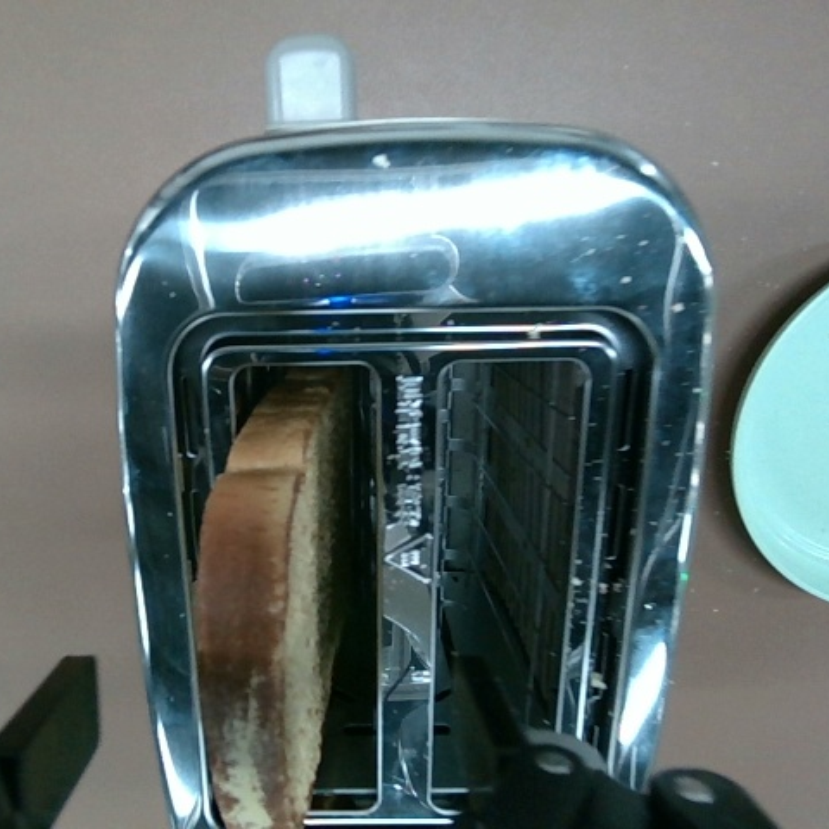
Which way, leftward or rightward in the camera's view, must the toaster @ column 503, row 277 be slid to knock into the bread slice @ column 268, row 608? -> Leftward
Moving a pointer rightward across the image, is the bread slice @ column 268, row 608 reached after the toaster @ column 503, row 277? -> No
